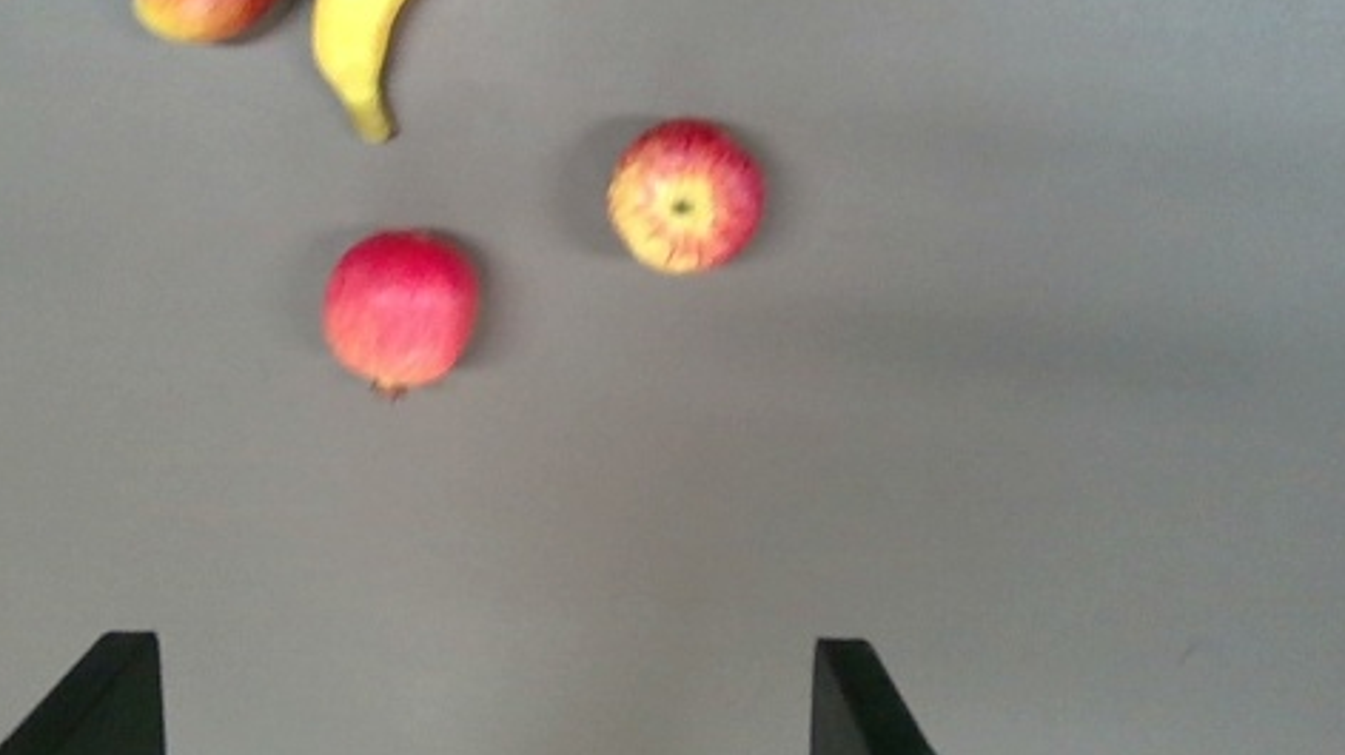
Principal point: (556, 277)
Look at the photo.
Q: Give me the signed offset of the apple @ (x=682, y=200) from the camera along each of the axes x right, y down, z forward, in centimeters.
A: [5.9, -3.6, 51.6]
